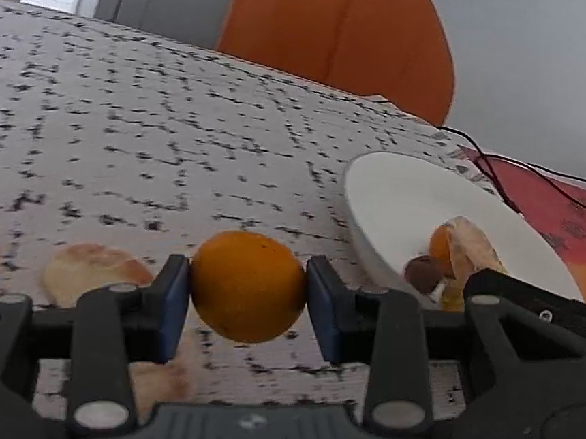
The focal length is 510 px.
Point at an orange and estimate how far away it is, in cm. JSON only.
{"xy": [246, 277], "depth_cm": 13.3}
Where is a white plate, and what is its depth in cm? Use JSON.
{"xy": [397, 197], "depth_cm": 36.2}
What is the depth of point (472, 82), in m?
1.23
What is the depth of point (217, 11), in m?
1.74
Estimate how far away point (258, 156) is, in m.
0.36
